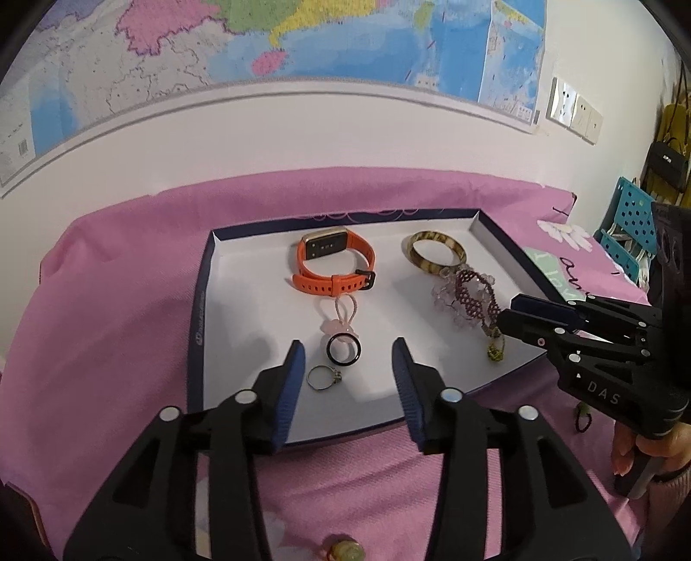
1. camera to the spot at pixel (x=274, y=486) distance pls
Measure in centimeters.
About 10.8 centimeters.
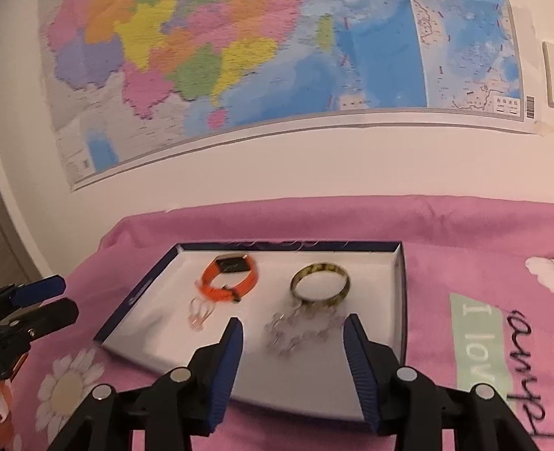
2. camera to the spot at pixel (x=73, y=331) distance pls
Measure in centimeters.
About 29.4 centimeters.
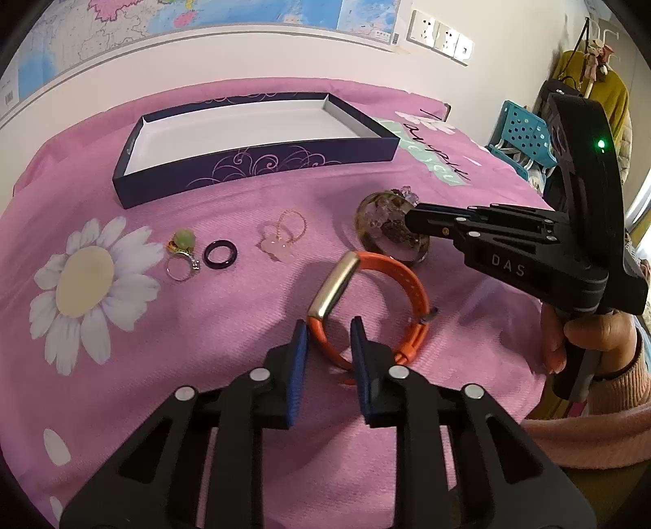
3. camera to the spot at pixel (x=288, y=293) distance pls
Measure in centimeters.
About 14.4 centimeters.
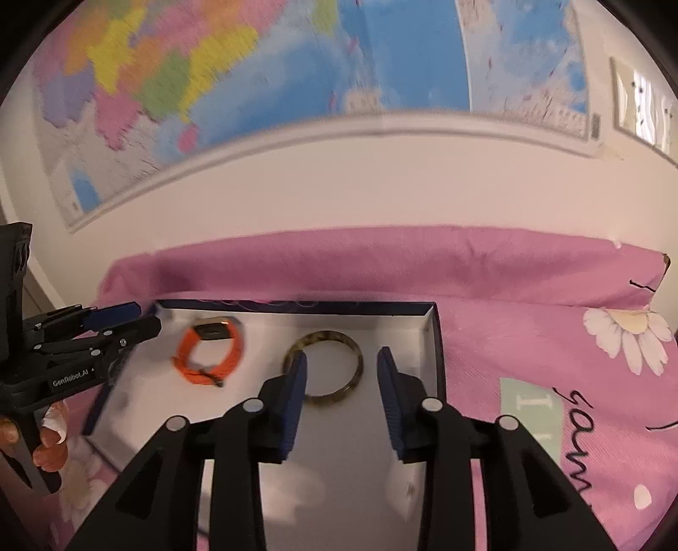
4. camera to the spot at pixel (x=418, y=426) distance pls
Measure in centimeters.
About 7.0 centimeters.
